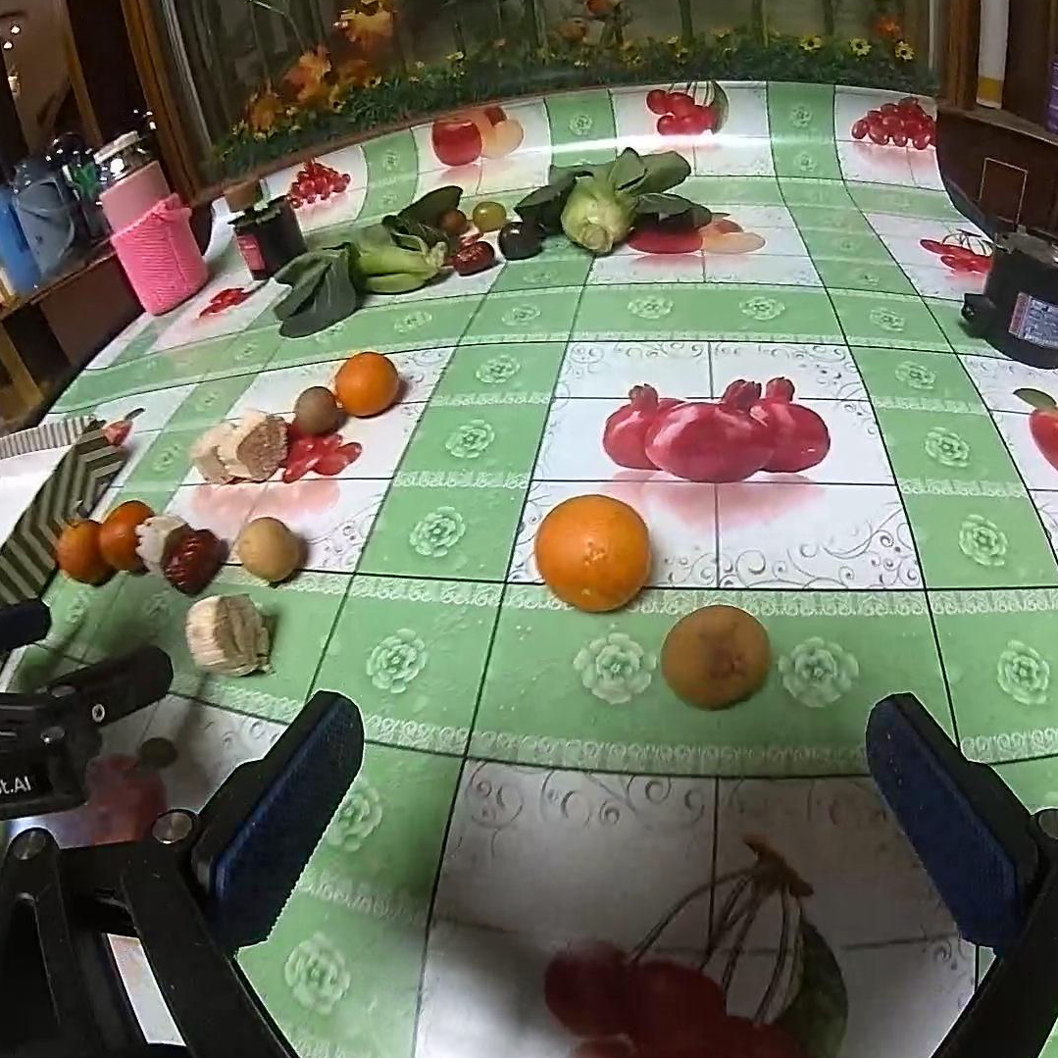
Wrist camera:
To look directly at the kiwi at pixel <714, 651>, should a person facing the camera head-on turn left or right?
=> left
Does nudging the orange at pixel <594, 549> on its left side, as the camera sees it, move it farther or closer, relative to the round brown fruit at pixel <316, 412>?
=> farther
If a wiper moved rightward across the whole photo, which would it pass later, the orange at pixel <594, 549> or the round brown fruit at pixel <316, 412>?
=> the orange
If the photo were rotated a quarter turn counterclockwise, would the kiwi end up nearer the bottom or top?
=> top
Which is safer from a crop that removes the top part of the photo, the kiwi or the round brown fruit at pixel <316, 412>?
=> the kiwi
